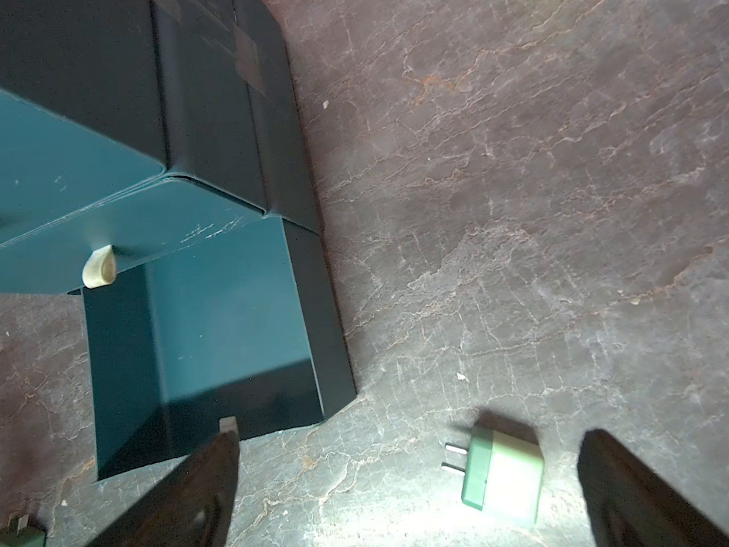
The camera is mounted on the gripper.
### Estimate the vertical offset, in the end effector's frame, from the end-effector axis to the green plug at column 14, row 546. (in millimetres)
The gripper should go 269 mm down.

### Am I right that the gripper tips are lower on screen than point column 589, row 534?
No.

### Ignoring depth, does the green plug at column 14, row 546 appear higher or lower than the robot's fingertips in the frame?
The green plug at column 14, row 546 is lower in the frame.

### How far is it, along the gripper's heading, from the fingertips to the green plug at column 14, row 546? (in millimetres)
The green plug at column 14, row 546 is 108 mm ahead.

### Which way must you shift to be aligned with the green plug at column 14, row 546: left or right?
That's left.

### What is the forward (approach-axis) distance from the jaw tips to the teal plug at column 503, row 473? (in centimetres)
Looks like 8 cm.

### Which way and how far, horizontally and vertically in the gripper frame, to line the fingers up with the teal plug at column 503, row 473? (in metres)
Move 0.06 m to the right and 0.13 m down.

